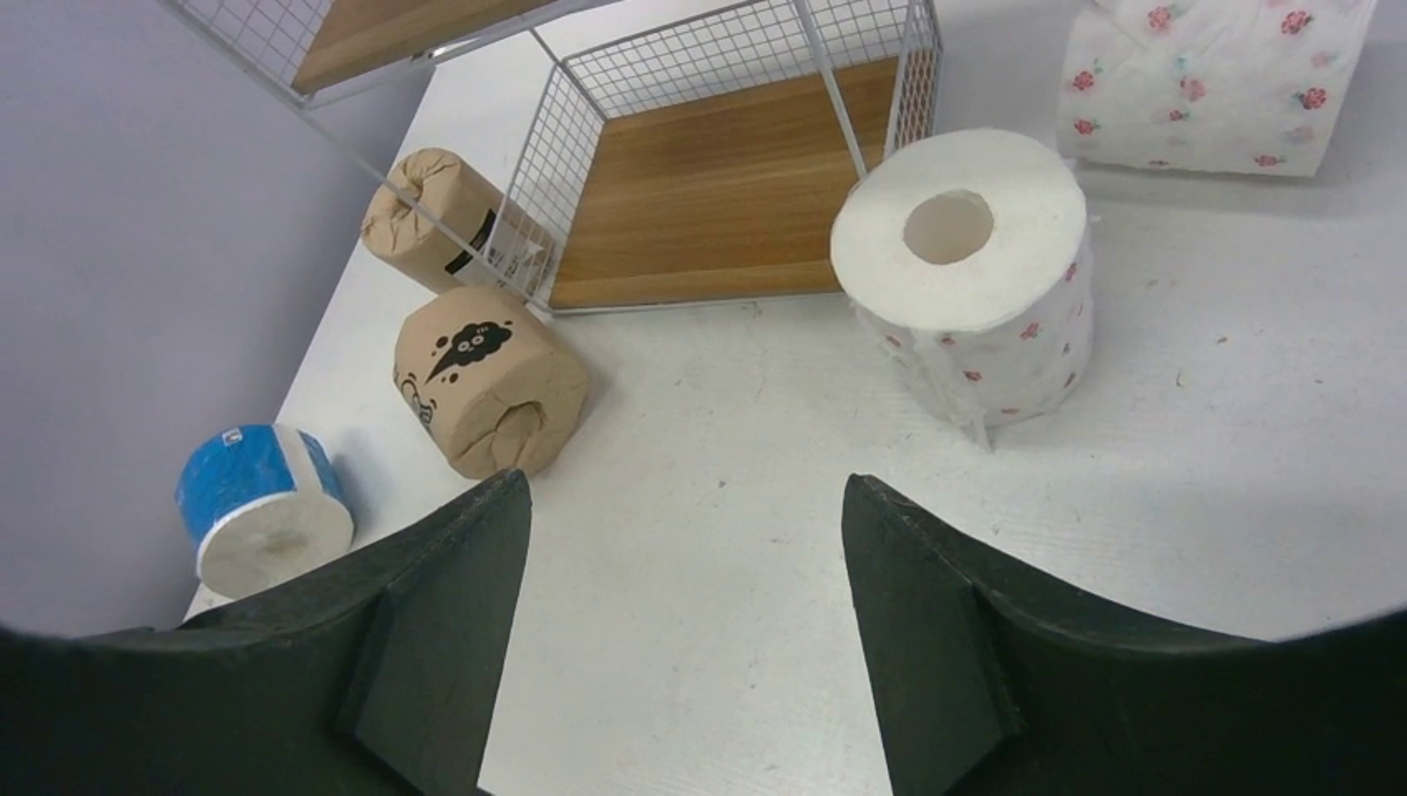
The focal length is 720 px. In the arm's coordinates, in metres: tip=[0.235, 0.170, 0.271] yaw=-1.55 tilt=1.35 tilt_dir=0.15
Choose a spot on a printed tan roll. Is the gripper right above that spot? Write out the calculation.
Printed tan roll: at (490, 380)
Where the gripper would land: (944, 637)
Gap right in the image ≈ -0.244 m
Gap up in the image ≈ 0.162 m
Image right, in the arm's axes = (cos(yaw), sin(yaw)) = (cos(-1.55), sin(-1.55)) = (0.021, -1.000)
Image up, in the arm's axes = (-sin(yaw), cos(yaw)) = (1.000, 0.021)
Move = gap right * image right + gap up * image up = -0.244 * (0.021, -1.000) + 0.162 * (1.000, 0.021) = (0.157, 0.247) m
New position = tip + move = (0.235, 0.170) + (0.157, 0.247) = (0.392, 0.417) m
Distance to move = sqrt(0.157^2 + 0.247^2) = 0.293 m
Lined up (within 0.02 m)? 0.293 >= 0.02, so no
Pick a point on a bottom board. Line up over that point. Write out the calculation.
Bottom board: at (720, 178)
Where the gripper would land: (944, 637)
Gap right in the image ≈ -0.116 m
Gap up in the image ≈ 0.341 m
Image right, in the arm's axes = (cos(yaw), sin(yaw)) = (cos(-1.55), sin(-1.55)) = (0.021, -1.000)
Image up, in the arm's axes = (-sin(yaw), cos(yaw)) = (1.000, 0.021)
Move = gap right * image right + gap up * image up = -0.116 * (0.021, -1.000) + 0.341 * (1.000, 0.021) = (0.339, 0.123) m
New position = tip + move = (0.235, 0.170) + (0.339, 0.123) = (0.574, 0.293) m
Distance to move = sqrt(0.339^2 + 0.123^2) = 0.361 m
Already lined up (within 0.02 m)? 0.361 >= 0.02, so no
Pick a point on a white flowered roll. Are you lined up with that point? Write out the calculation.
White flowered roll: at (1203, 82)
Where the gripper would land: (944, 637)
Gap right in the image ≈ 0.165 m
Gap up in the image ≈ 0.224 m
Image right, in the arm's axes = (cos(yaw), sin(yaw)) = (cos(-1.55), sin(-1.55)) = (0.021, -1.000)
Image up, in the arm's axes = (-sin(yaw), cos(yaw)) = (1.000, 0.021)
Move = gap right * image right + gap up * image up = 0.165 * (0.021, -1.000) + 0.224 * (1.000, 0.021) = (0.227, -0.160) m
New position = tip + move = (0.235, 0.170) + (0.227, -0.160) = (0.462, 0.010) m
Distance to move = sqrt(0.227^2 + (-0.160)^2) = 0.278 m
Lined up (within 0.02 m)? 0.278 >= 0.02, so no
